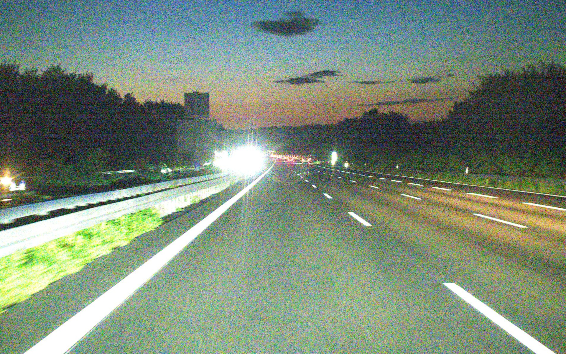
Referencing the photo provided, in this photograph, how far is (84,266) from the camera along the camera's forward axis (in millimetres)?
13606

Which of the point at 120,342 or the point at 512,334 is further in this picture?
the point at 512,334

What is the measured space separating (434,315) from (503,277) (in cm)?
386

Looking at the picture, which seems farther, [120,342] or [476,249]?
[476,249]

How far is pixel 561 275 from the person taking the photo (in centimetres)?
1389

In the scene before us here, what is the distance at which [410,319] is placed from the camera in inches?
392

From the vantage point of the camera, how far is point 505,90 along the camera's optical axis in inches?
3148

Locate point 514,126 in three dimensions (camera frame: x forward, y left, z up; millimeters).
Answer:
(72718, -16834, 3366)

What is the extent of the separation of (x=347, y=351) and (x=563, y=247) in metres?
11.3

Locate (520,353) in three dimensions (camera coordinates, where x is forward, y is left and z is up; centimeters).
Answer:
(827, -196, -146)

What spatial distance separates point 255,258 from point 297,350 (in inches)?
302

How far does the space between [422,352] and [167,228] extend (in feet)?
48.4

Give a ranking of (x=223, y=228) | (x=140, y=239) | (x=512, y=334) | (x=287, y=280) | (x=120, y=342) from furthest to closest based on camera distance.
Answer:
(x=223, y=228), (x=140, y=239), (x=287, y=280), (x=512, y=334), (x=120, y=342)

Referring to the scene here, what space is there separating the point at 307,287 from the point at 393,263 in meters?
3.12

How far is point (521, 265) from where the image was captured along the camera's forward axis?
15.1m

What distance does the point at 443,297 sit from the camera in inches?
450

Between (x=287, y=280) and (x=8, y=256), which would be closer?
(x=8, y=256)

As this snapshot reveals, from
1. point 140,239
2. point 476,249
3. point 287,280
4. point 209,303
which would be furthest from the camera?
point 140,239

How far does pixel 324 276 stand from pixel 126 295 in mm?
3016

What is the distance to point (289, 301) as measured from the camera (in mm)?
11062

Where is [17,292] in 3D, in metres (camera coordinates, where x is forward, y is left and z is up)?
(10.84, 2.83, -1.27)

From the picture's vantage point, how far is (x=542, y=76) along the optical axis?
240 ft

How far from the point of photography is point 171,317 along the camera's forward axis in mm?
9932
